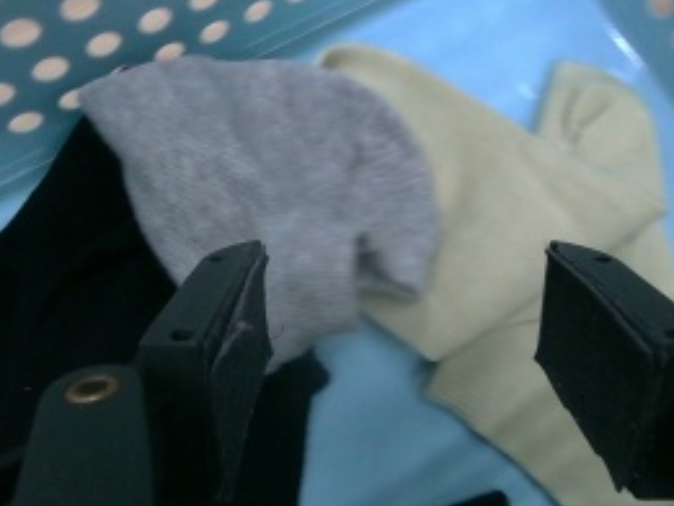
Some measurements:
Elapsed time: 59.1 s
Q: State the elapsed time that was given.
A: The elapsed time given is 59.1 s.
Q: Which is further off, the cream sock near 525,223 or point 161,202?
A: the cream sock near 525,223
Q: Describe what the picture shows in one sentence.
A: A slightly blurry close-up shows a dark robotic gripper over a few soft fabric items, some looking like socks, lying in a blue container with round holes in its side.
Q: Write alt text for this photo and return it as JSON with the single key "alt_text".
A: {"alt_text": "Grey, black and pale cream fabric items in a blue basket, seen between dark gripper fingers"}
Q: Is distance camera to the point near 269,184 smaller than 0.076 m? Return a boolean.
A: False
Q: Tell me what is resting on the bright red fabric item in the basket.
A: There is no bright red fabric item in view; the fabric pieces are grey, black and pale yellowish-green.
